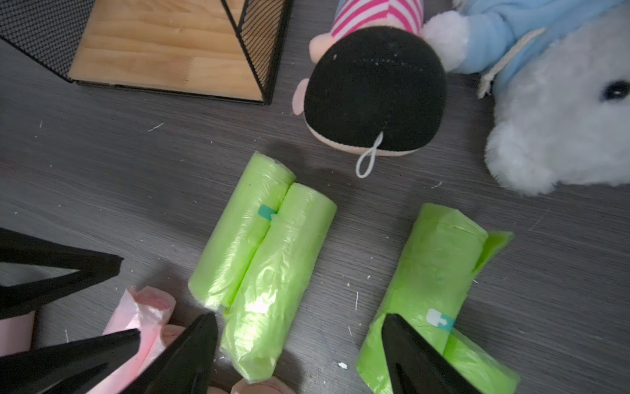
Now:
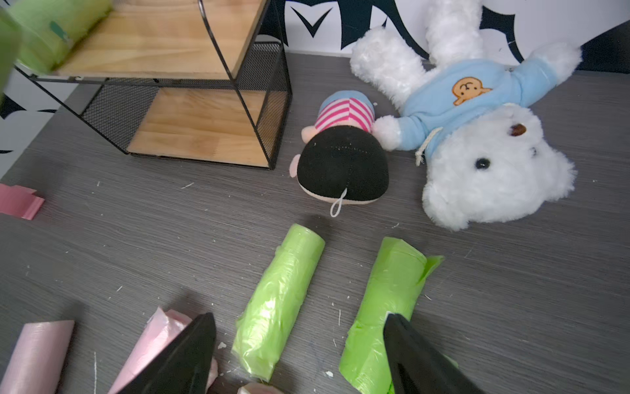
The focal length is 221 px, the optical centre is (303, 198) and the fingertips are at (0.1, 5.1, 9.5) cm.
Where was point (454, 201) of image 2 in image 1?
[541, 152]
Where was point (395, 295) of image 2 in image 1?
[441, 283]
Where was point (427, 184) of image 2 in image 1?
[498, 126]
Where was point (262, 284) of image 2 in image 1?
[257, 268]
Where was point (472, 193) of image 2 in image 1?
[581, 142]
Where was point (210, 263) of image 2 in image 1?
[191, 230]
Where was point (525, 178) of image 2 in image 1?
out of view
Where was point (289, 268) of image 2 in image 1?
[293, 247]
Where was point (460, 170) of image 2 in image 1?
[567, 102]
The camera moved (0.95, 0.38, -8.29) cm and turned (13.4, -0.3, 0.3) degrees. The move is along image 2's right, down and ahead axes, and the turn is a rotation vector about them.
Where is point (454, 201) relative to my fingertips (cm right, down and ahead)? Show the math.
Same point in image 1: (541, 152)
Lens distortion: small
Without the rotation = (541, 152) rotated by (-13.4, 0.3, -0.3) degrees = (538, 203)
Shift in x = 538 - 454 = 84 px
Pixels from centre = 538 - 303 = 235 px
Depth = (focal length * move right - pixels from centre * move ahead) / shift = (221 * 0.95 - 235 * (-8.29)) / 84 = (209.95 - (-1948.15)) / 84 = 2158.1 / 84 = 25.7 cm
Right of the camera = (x - centre x) * depth / focal length = (454 - 303) * 25.7 / 221 = 17.6 cm
Down from the camera = (y - centre y) * depth / focal length = (201 - 198) * 25.7 / 221 = 0.3 cm
From the fingertips = (right, down, depth) - fingertips = (17.6, 0.3, 25.7) - (0.1, 5.1, 9.5) = (17.5, -4.8, 16.2) cm
Between the fingers? no
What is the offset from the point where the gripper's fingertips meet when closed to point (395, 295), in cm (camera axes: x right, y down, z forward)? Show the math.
Same point in image 1: (441, 283)
Lens distortion: small
Without the rotation = (441, 283) rotated by (-13.4, 0.3, -0.3) degrees = (462, 349)
Shift in x = 462 - 395 = 67 px
Pixels from centre = 462 - 303 = 159 px
Depth = (focal length * move right - pixels from centre * move ahead) / shift = (221 * 0.95 - 159 * (-8.29)) / 67 = (209.95 - (-1318.11)) / 67 = 1528.06 / 67 = 22.8 cm
Right of the camera ≈ 9.6 cm
Down from the camera ≈ 9.3 cm
From the fingertips = (right, down, depth) - fingertips = (9.6, 9.3, 22.8) - (0.1, 5.1, 9.5) = (9.5, 4.2, 13.3) cm
Between the fingers? no
